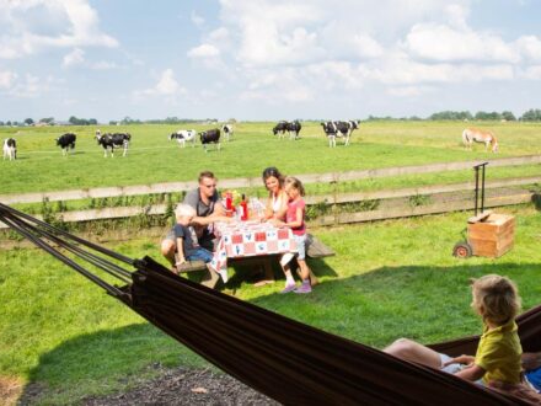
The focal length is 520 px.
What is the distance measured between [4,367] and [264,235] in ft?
8.10

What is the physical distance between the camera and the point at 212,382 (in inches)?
144

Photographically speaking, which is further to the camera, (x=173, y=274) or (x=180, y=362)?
(x=180, y=362)

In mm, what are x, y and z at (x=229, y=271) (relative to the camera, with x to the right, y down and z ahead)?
(-485, 817, 6312)

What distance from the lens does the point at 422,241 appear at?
722 centimetres

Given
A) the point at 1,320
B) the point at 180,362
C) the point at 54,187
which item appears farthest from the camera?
the point at 54,187

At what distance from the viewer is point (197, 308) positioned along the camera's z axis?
2248 millimetres

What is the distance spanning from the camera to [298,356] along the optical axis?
2.13 meters

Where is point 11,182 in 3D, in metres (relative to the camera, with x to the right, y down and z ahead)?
(-7.90, -0.62, 16.80)

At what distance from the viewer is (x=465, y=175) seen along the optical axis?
46.8 ft

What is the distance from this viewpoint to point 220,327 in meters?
2.24

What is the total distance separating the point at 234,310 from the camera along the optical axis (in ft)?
7.13

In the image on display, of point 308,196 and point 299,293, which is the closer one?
point 299,293

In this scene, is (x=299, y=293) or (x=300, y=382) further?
(x=299, y=293)

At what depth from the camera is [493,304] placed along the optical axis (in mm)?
2023

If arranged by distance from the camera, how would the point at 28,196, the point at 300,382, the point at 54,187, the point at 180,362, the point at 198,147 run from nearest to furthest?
the point at 300,382 < the point at 180,362 < the point at 28,196 < the point at 54,187 < the point at 198,147

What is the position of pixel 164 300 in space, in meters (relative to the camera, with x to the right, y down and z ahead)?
(-0.45, 0.42, 2.29)

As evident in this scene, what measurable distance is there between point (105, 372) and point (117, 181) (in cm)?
1283

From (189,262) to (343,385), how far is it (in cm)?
361

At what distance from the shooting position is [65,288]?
6.03 metres

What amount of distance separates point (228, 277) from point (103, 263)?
3527 mm

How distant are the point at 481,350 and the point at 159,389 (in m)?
2.25

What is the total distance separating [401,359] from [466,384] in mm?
250
